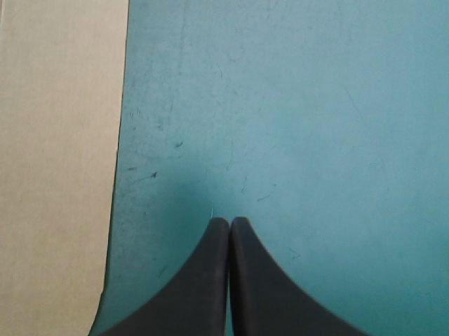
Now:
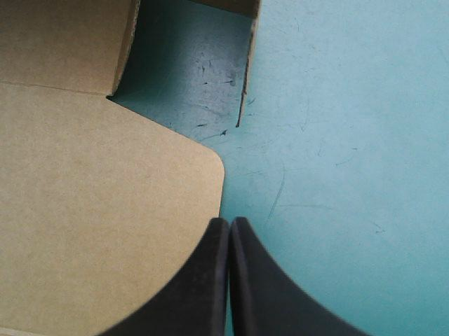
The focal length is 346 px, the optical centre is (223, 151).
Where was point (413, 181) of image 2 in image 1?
[324, 212]
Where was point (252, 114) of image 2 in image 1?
[181, 156]
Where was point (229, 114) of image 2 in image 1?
[158, 158]
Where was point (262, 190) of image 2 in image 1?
[192, 227]
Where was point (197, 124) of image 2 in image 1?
[128, 168]
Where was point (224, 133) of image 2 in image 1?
[154, 175]
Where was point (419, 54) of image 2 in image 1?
[329, 97]
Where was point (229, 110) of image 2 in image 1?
[158, 154]
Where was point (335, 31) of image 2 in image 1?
[255, 77]
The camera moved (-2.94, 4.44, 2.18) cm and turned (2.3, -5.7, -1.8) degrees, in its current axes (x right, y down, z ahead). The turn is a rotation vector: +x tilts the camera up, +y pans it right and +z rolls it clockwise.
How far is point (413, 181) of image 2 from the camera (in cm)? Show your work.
Same point in image 1: (324, 212)
Lens distortion: small
Corrected for the turn = (324, 212) rotated by (-2.3, 5.7, 1.8) degrees = (361, 233)
Shift in x = 361 - 413 = -52 px
Pixels from centre = 361 - 223 = 138 px
Depth = (focal length * move right - pixels from centre * move ahead) / shift = (346 * (-2.94) - 138 * 2.18) / (-52) = (-1017.24 - 300.84) / (-52) = -1318.08 / (-52) = 25.3 cm
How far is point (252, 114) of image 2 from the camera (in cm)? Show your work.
Same point in image 1: (181, 156)
Lens distortion: small
Corrected for the turn = (181, 156) rotated by (-2.3, 5.7, 1.8) degrees = (215, 169)
Shift in y = 169 - 114 = 55 px
Pixels from centre = 169 - 151 = 18 px
Depth = (focal length * move down - pixels from centre * move ahead) / shift = (346 * 4.44 - 18 * 2.18) / 55 = (1536.24 - 39.24) / 55 = 1497 / 55 = 27.2 cm
